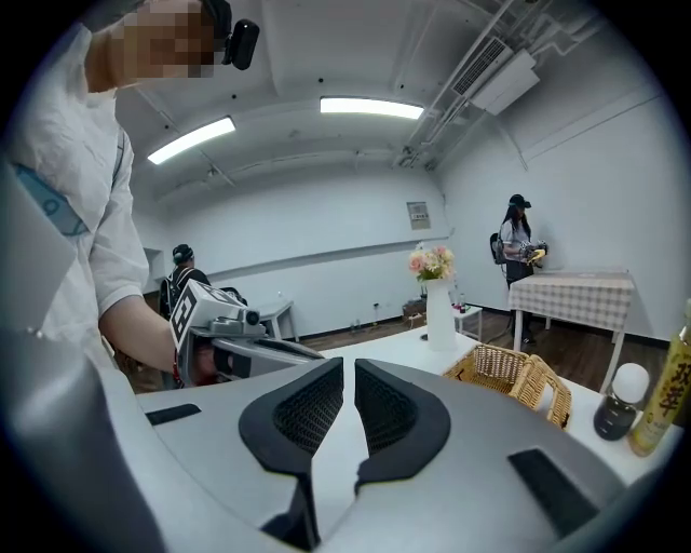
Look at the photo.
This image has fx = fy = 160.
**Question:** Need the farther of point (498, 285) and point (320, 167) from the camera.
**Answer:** Point (320, 167)

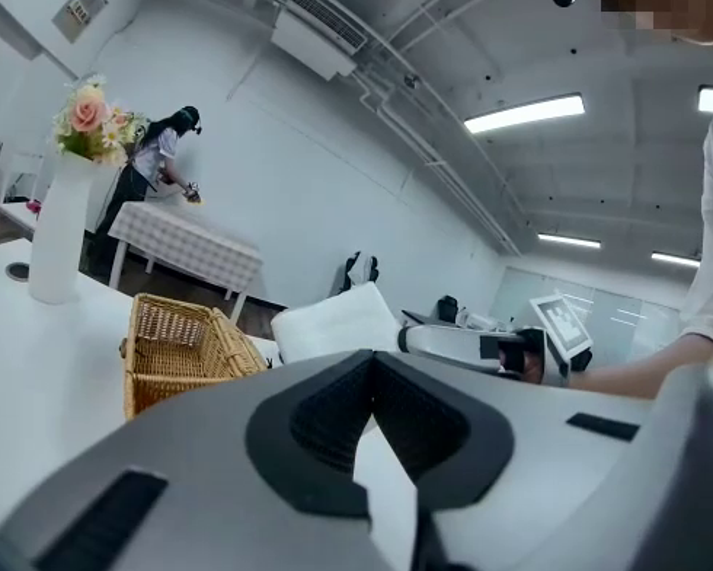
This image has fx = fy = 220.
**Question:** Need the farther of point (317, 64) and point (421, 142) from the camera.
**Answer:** Point (421, 142)

